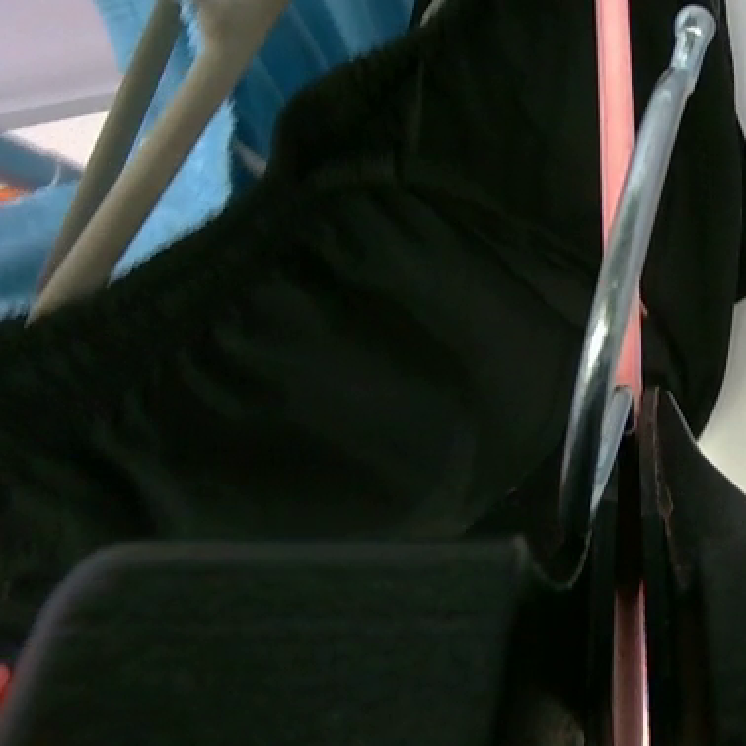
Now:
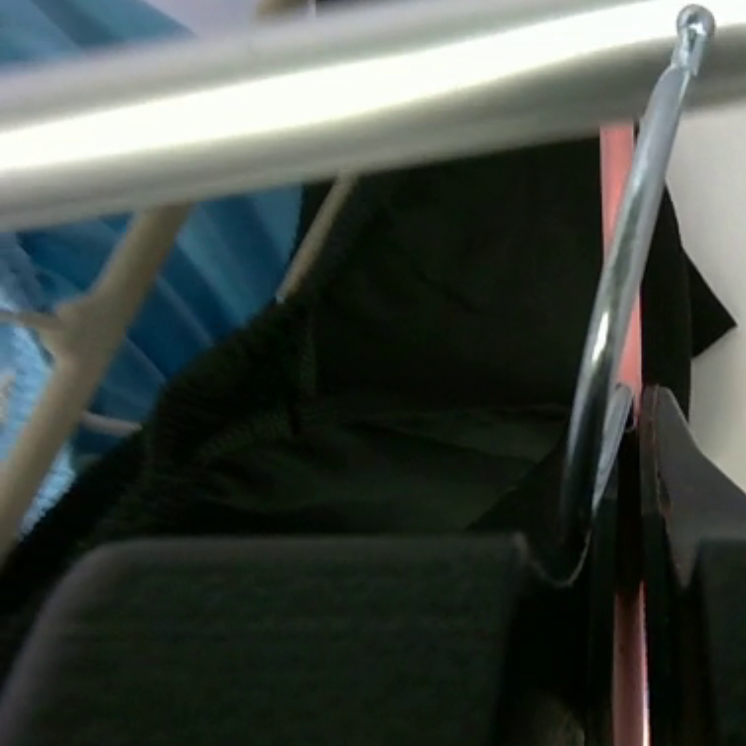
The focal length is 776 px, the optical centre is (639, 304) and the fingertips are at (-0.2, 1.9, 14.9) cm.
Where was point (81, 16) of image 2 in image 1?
out of view
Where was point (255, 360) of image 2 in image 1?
[371, 101]
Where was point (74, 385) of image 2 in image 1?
[217, 75]
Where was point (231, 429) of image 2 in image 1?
[343, 162]
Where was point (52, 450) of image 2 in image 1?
[190, 140]
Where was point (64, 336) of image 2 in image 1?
[214, 23]
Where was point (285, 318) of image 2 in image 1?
[399, 67]
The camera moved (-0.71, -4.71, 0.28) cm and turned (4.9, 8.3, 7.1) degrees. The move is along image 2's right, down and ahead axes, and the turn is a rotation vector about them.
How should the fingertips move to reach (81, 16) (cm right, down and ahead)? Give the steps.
In image 1: out of view, so can't triangulate
Depth ≈ 27.7 cm
Right of the camera ≈ -20.2 cm
Down from the camera ≈ -10.4 cm
Offset = (right, down, depth) − fingertips = (-20.2, -10.4, 27.7) − (-0.2, 1.9, 14.9) = (-20.0, -12.3, 12.8) cm
Between the fingers? no
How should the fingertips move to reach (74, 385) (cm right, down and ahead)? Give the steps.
In image 1: (217, 75)
Lens distortion: small
With the camera's turn undone = (217, 75) rotated by (-4.9, -8.3, -7.1) degrees = (44, 192)
Disparity in y = 192 − 385 = -193 px
Pixels from centre = 192 − 304 = -112 px
Depth = (focal length × move down − pixels from centre × move ahead) / disparity = (776 × (-4.71) − (-112) × 0.28) / (-193) = (-3654.96 − (-31.36)) / (-193) = -3623.6 / (-193) = 18.8 cm
Right of the camera ≈ -13.9 cm
Down from the camera ≈ 2.0 cm
Offset = (right, down, depth) − fingertips = (-13.9, 2.0, 18.8) − (-0.2, 1.9, 14.9) = (-13.7, 0.1, 3.9) cm
Between the fingers? no
